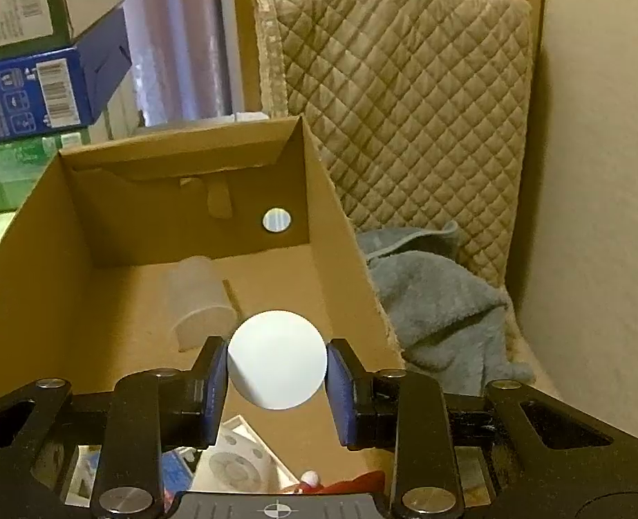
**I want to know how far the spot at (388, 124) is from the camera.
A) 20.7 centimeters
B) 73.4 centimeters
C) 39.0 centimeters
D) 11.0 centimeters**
B

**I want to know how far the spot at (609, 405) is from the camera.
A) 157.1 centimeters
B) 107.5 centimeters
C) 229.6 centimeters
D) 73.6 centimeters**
D

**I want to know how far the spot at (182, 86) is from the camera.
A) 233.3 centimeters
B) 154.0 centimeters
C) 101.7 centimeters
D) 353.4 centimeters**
B

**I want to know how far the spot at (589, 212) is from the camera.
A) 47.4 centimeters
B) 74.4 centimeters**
B

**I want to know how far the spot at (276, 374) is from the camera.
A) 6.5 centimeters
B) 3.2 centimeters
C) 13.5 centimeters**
C

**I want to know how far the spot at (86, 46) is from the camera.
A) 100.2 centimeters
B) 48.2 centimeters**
B

